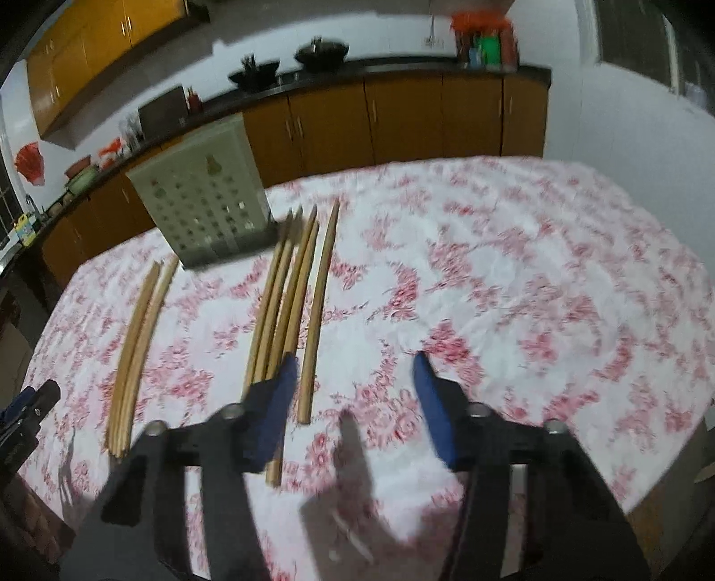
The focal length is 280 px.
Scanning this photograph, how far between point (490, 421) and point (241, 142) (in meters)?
0.285

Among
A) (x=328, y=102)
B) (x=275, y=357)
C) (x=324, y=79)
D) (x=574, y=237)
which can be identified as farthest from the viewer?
(x=328, y=102)

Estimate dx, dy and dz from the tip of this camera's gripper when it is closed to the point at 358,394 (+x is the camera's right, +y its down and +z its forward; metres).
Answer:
(0.001, 0.030, 0.039)

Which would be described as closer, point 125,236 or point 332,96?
point 332,96

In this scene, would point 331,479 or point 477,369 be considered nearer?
point 331,479

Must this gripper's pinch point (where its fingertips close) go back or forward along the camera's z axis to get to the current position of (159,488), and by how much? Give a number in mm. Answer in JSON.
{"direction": "back", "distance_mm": 85}

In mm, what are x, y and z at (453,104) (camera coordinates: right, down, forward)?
(529, -1007, 1162)

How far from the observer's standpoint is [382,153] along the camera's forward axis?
135.9cm

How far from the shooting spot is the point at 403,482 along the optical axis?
0.126m

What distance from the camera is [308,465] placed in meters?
0.140

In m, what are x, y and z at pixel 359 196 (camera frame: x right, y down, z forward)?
(0.006, -0.126, 0.350)

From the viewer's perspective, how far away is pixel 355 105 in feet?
3.765

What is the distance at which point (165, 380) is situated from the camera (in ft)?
0.624

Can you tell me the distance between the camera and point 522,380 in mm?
153

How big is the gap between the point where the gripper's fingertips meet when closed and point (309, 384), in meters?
0.061

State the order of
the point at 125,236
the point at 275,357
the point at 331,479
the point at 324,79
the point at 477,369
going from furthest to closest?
the point at 125,236 → the point at 324,79 → the point at 275,357 → the point at 477,369 → the point at 331,479

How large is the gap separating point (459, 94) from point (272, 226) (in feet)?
4.698

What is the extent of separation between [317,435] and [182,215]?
256 millimetres

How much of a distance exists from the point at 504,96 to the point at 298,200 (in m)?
1.547

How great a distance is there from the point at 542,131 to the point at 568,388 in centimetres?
189.1

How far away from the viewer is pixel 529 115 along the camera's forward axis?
46.12 inches

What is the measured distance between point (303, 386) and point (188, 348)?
0.122 metres

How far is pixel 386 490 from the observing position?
124 mm

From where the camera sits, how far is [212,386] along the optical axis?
18.3 cm

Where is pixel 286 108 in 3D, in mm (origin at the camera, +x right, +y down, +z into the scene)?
(-341, -904, 1111)

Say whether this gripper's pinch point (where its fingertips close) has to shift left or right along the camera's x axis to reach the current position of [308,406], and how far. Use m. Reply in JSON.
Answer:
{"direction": "left", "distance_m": 0.032}

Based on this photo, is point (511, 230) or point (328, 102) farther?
point (328, 102)
